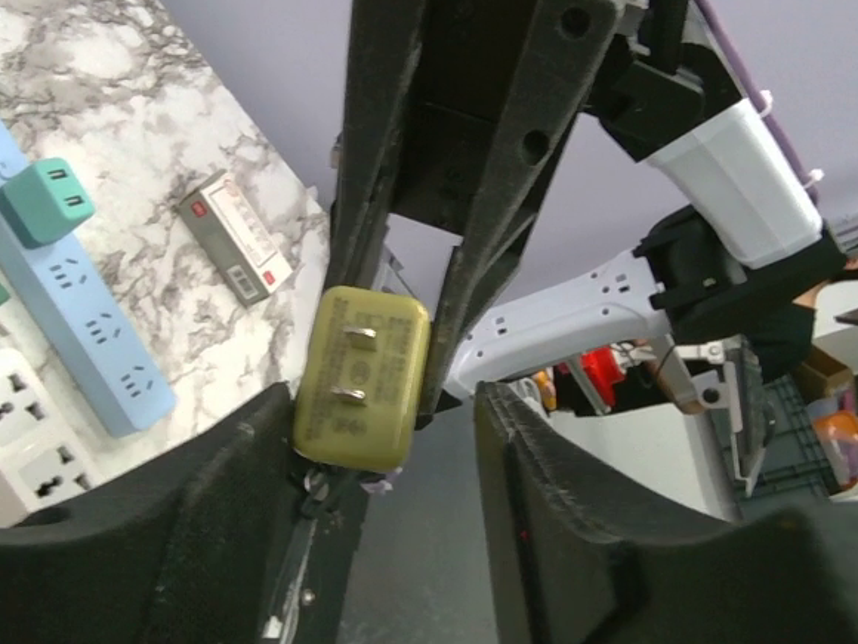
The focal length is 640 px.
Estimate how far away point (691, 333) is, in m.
0.491
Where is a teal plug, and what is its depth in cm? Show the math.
Position in the image: (45, 203)
Edges: (11, 225), (77, 180)
Span in the image = √((77 − 11)² + (225 − 180)²) = 80 px
Physical span ≈ 5.0 cm
Distance from the camera = focal length × physical span ÷ span in the image = 640 × 5.0 ÷ 80 = 40.0 cm
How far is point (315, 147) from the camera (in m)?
0.798
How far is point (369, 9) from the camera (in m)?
0.170
